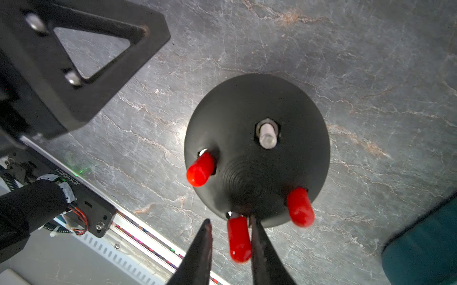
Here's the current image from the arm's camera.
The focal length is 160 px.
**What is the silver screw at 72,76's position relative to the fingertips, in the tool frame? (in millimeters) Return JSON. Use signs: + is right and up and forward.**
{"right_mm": -78, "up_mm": 78, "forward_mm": 19}

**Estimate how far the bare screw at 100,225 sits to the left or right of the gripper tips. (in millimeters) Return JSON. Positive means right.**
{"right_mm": -222}

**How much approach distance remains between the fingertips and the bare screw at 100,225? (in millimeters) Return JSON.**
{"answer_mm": 119}

